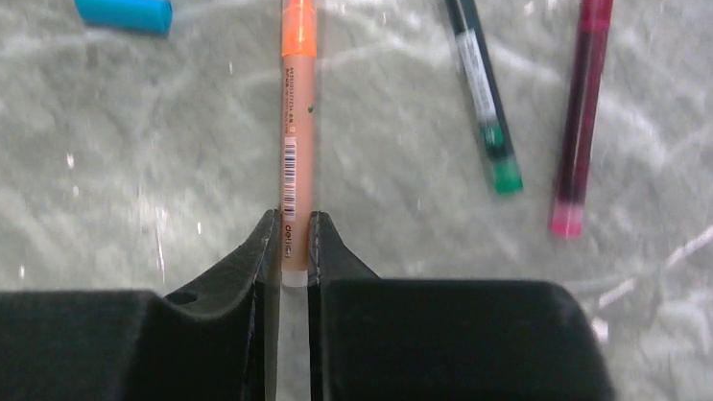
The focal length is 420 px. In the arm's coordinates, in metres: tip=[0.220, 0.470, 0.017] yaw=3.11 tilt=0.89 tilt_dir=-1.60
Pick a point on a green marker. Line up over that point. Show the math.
Green marker: at (460, 1)
Where the gripper would land: (300, 222)
Error right in the image ~ 0.057 m
Error up in the image ~ 0.079 m
Image right, in the arm's axes = (cos(yaw), sin(yaw)) = (cos(3.11), sin(3.11)) = (-1.000, 0.032)
Image up, in the arm's axes = (-sin(yaw), cos(yaw)) = (-0.032, -1.000)
Move = error right * image right + error up * image up = 0.057 * (-1.000, 0.032) + 0.079 * (-0.032, -1.000) = (-0.060, -0.077) m
Target = tip + move = (0.220, 0.470) + (-0.060, -0.077) = (0.160, 0.393) m
Length of the move = sqrt((-0.060)**2 + (-0.077)**2) = 0.098 m
Lined up before moving (within 0.02 m)? 0.098 >= 0.02, so no
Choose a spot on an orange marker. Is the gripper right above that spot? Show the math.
Orange marker: at (298, 41)
Where the gripper would land: (300, 222)
Error right in the image ~ 0.000 m
Error up in the image ~ 0.063 m
Image right, in the arm's axes = (cos(yaw), sin(yaw)) = (cos(3.11), sin(3.11)) = (-1.000, 0.032)
Image up, in the arm's axes = (-sin(yaw), cos(yaw)) = (-0.032, -1.000)
Move = error right * image right + error up * image up = 0.000 * (-1.000, 0.032) + 0.063 * (-0.032, -1.000) = (-0.002, -0.063) m
Target = tip + move = (0.220, 0.470) + (-0.002, -0.063) = (0.218, 0.407) m
Length of the move = sqrt((-0.002)**2 + (-0.063)**2) = 0.063 m
Lined up (within 0.02 m)? 0.063 >= 0.02, so no
